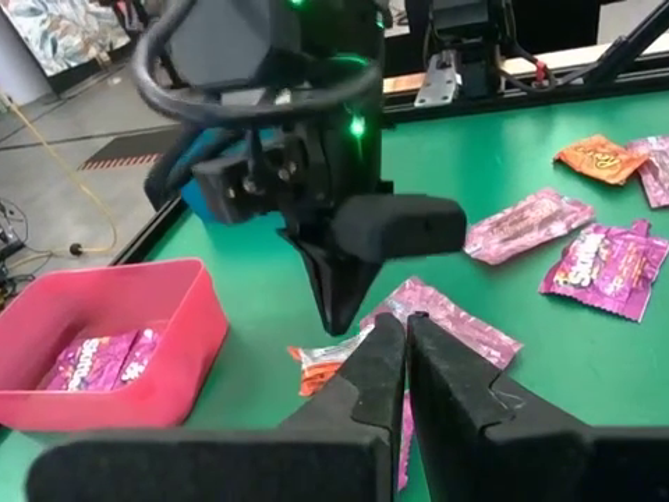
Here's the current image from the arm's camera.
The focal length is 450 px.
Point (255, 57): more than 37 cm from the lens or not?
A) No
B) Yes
A)
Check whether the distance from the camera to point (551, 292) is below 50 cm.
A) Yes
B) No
A)
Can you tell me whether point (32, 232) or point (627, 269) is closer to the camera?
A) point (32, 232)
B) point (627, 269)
B)
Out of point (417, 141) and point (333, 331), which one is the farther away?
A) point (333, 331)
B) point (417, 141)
B)
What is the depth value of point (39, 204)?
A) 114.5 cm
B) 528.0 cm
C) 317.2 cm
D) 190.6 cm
C)
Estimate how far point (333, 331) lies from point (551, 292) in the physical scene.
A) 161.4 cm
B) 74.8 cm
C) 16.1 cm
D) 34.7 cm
C)
